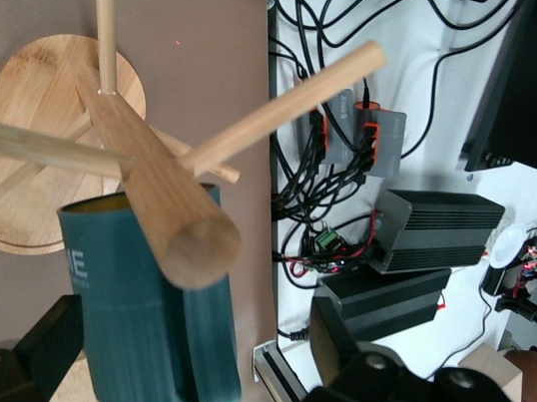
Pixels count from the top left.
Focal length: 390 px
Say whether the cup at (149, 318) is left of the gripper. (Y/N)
Y
